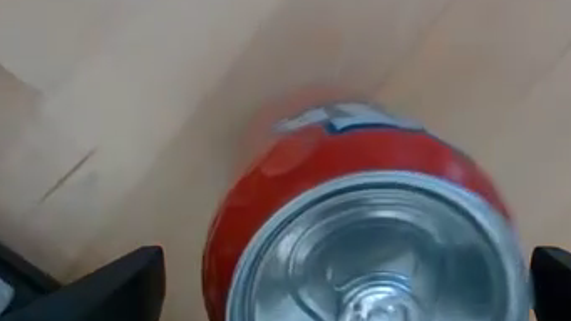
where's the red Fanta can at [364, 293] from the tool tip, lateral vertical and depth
0.004 m to the right, 0.002 m down and 0.005 m back to reach the red Fanta can at [364, 293].
